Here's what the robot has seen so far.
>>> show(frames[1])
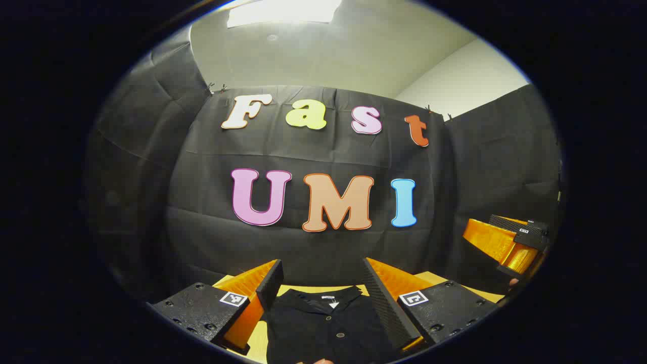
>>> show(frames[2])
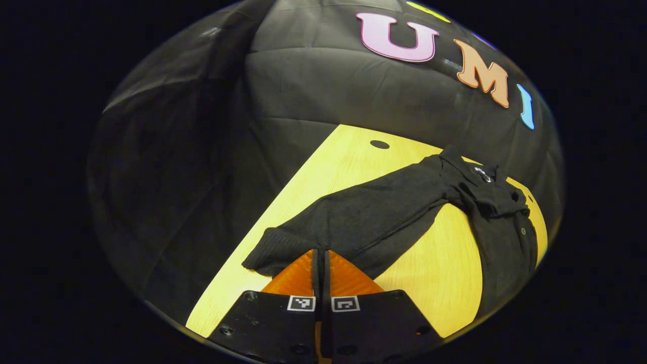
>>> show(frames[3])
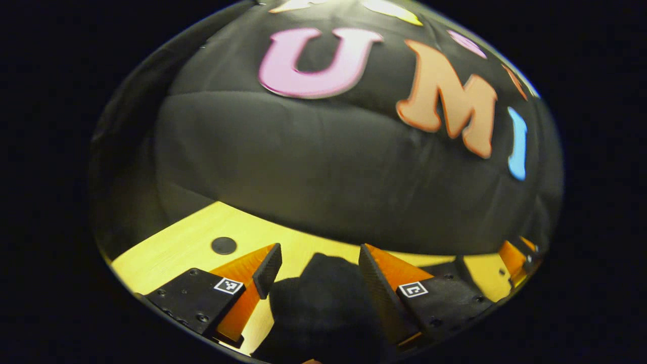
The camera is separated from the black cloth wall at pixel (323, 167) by 332 mm.
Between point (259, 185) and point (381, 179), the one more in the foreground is point (381, 179).
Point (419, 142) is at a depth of 272 mm.
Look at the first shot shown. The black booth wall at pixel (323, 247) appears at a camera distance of 659 mm.
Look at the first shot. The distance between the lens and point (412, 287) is 78 mm.
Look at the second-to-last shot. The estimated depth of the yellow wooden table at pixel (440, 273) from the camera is 116 mm.
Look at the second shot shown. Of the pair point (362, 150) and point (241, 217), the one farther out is point (241, 217).
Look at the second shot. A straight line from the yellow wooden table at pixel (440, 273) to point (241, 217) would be 628 mm long.
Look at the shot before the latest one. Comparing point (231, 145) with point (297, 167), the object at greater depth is point (297, 167).
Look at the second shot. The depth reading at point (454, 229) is 170 mm.
